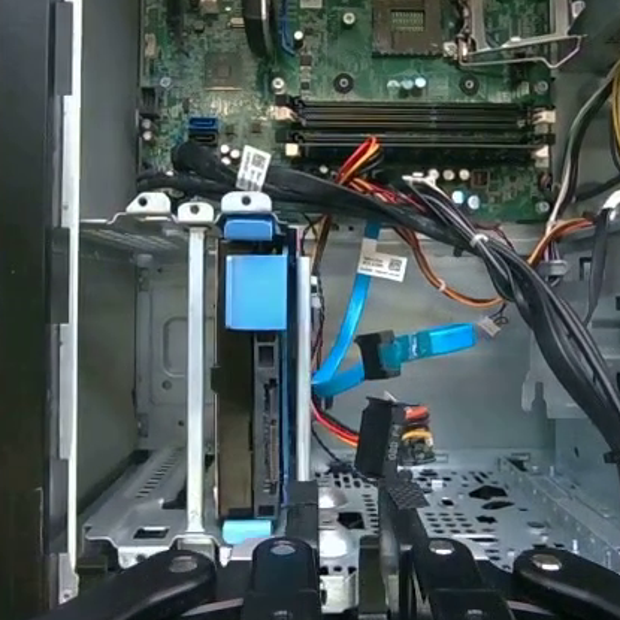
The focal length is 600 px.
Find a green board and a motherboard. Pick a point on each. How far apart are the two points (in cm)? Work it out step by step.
Green board: at (202, 69), depth ≈ 34.9 cm
Motherboard: at (305, 36), depth ≈ 35.2 cm
Offset in the image plane ≈ 6.4 cm
Depth offset = 35.2 - 34.9 = 0.3 cm
Distance = √(offset in the image plane² + depth offset²) = √(6.4² + 0.3²) = 6.4 cm
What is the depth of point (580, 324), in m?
0.264
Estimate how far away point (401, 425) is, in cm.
18.2
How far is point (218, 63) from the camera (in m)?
0.349
